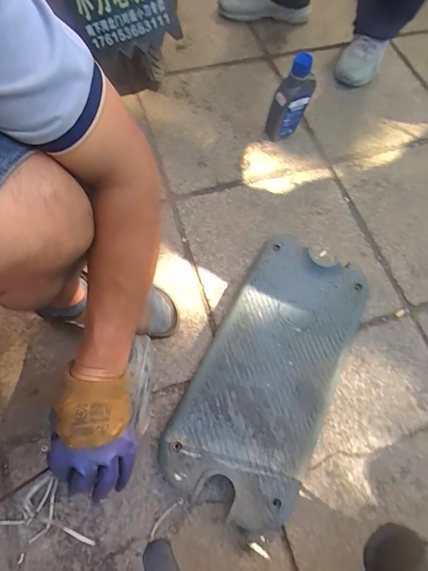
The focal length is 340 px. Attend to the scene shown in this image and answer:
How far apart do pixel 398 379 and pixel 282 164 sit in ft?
1.824

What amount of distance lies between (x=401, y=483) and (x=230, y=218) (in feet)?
2.002

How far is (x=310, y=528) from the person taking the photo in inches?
22.19

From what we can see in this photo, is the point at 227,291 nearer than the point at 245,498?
No

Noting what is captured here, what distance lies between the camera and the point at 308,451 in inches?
22.53

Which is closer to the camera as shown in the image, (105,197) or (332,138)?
(105,197)

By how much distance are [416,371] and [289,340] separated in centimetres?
26.7

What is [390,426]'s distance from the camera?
630mm

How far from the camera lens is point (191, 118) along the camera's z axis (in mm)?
886

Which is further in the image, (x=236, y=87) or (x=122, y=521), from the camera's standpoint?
(x=236, y=87)

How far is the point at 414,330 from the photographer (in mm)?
705

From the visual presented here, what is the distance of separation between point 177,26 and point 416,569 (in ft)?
2.904

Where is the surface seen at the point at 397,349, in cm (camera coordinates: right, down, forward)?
(37.2, 13.0, 68.4)

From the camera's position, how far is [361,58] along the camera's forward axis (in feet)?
3.244

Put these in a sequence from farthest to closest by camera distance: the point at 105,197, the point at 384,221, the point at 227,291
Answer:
the point at 384,221, the point at 227,291, the point at 105,197

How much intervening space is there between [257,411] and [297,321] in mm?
188

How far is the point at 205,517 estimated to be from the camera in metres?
0.562

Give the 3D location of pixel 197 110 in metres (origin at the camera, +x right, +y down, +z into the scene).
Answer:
(-0.042, -0.458, 0.886)

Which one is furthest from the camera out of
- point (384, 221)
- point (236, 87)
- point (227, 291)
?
point (236, 87)

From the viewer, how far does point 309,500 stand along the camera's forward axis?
1.902 feet

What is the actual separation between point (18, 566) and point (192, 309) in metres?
0.491

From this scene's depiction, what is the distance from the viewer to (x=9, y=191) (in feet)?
0.685

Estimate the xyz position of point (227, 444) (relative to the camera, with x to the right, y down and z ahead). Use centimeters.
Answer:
(2.2, 26.7, 56.7)
